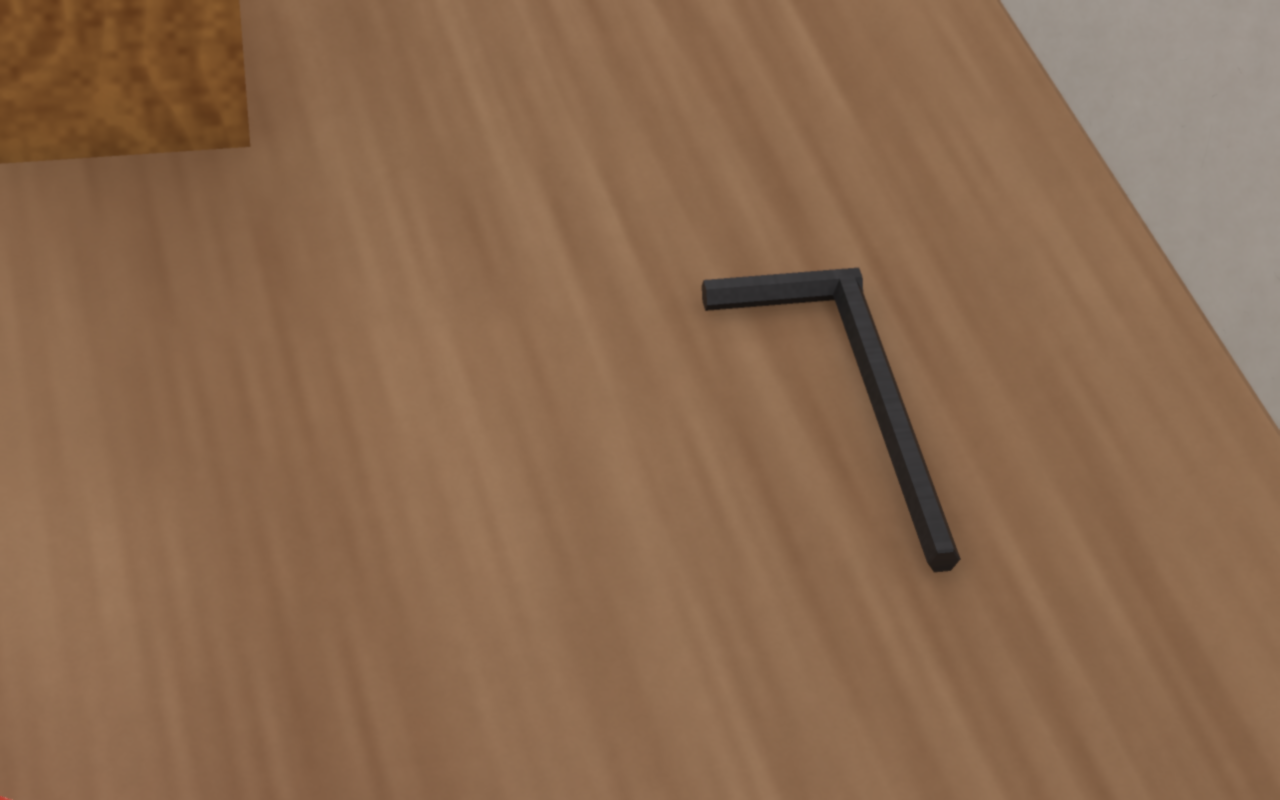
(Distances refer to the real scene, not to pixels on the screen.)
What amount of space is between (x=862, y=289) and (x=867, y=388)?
2.3 cm

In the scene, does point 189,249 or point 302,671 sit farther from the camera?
point 189,249

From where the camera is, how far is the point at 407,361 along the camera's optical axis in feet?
1.37

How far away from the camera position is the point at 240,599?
1.238ft

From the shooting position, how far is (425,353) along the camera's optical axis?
41.8cm

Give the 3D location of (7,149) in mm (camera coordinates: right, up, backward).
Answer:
(-101, 40, -450)

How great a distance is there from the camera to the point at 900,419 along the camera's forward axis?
15.87 inches

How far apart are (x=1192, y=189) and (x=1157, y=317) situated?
0.35 m

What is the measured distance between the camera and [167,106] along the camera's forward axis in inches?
17.71

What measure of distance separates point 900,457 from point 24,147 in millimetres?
153

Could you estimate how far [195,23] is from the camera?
441mm

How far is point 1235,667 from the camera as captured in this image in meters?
0.37

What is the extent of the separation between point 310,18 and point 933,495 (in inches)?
6.23

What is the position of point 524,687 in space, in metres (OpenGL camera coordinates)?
(-0.015, -0.037, -0.366)

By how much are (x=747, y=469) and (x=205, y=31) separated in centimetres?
11.5

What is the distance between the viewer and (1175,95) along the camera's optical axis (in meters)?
0.77

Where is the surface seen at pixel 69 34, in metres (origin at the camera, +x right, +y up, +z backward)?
(-0.089, 0.057, -0.439)

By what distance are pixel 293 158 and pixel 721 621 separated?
0.406 feet

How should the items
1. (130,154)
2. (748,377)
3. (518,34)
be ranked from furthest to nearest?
(518,34)
(130,154)
(748,377)

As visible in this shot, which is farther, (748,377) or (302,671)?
(748,377)

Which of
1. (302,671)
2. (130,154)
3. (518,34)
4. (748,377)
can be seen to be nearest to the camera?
(302,671)

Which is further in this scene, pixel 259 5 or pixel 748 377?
pixel 259 5

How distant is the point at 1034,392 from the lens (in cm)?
41.5
